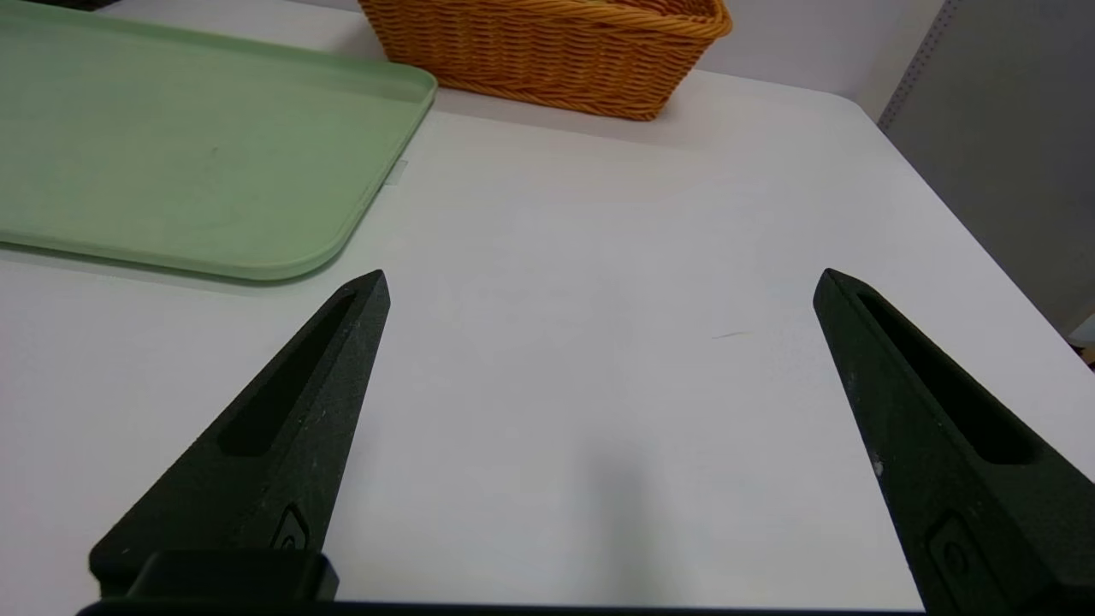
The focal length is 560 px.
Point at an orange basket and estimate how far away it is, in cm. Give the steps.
Location: (594, 56)
Endpoints: (391, 59), (696, 59)
Size in pixels = 696 − 391 = 305 px
True size ≈ 23.9 cm
Distance = focal length × true size / size in pixels = 560 × 23.9 / 305 = 43.9 cm
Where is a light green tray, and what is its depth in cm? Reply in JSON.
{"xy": [203, 146], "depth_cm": 32.4}
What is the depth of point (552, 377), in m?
0.24
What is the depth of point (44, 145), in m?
0.30
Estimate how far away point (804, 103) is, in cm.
54.8
